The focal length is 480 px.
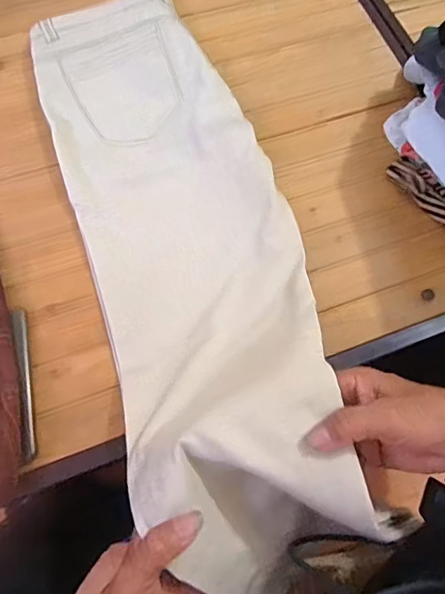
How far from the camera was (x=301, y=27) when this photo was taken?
693 mm

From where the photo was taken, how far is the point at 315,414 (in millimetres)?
362

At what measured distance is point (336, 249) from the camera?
22.09 inches

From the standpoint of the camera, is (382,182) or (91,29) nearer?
(382,182)

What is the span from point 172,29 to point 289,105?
0.196 metres

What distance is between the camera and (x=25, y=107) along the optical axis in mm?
653

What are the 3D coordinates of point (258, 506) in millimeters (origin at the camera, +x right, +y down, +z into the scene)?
(31, 177, 422)

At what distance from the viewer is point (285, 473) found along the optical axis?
360 millimetres

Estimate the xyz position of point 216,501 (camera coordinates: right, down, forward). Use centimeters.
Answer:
(-0.4, 16.2, 39.8)

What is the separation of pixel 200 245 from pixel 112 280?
0.107 m

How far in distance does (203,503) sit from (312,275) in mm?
276

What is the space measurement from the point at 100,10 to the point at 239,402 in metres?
0.617

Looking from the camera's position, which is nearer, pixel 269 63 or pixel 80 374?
pixel 80 374

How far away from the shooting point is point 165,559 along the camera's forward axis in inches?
13.37

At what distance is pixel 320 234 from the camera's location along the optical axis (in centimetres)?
56.9

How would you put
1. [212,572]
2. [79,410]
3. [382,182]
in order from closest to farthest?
[212,572] < [79,410] < [382,182]

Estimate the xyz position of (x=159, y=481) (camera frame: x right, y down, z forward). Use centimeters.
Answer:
(-4.7, 13.8, 37.8)

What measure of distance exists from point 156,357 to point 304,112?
0.388 metres

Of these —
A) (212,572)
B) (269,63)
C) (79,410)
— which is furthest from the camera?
(269,63)

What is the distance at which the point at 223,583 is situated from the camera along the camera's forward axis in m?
0.395

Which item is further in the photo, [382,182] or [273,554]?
[382,182]

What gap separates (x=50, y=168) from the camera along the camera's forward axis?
606mm

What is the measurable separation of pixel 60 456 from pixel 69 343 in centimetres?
11.5
